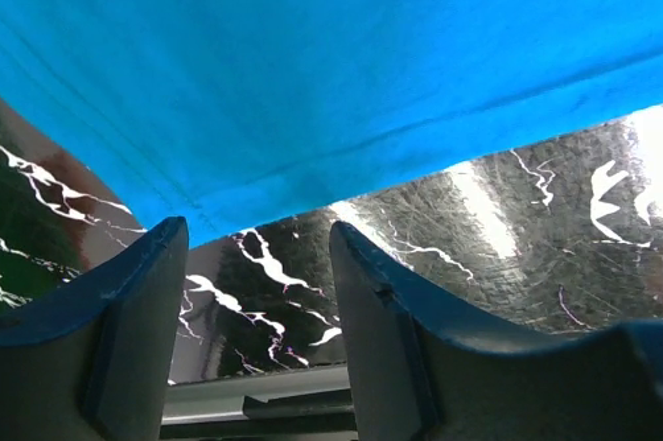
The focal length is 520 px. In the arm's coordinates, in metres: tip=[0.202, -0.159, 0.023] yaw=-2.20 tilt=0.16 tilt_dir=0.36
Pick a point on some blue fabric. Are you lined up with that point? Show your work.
Blue fabric: pixel (270, 32)
Where the gripper would land: (266, 192)
Offset right in the image ≈ 0.000 m
Offset up in the image ≈ 0.056 m
Image right, in the arm's axes = (cos(yaw), sin(yaw)) = (cos(-2.20), sin(-2.20)) = (-0.589, -0.808)
Image up, in the arm's axes = (-sin(yaw), cos(yaw)) = (0.808, -0.589)
Move = offset right × image right + offset up × image up = 0.000 × (-0.589, -0.808) + 0.056 × (0.808, -0.589) = (0.045, -0.033) m
Goal = tip + move = (0.202, -0.159) + (0.045, -0.033) = (0.247, -0.192) m
Distance to move = √(0.045² + (-0.033)²) = 0.056 m
Lined up (within 0.02 m)? 0.056 ≥ 0.02, so no
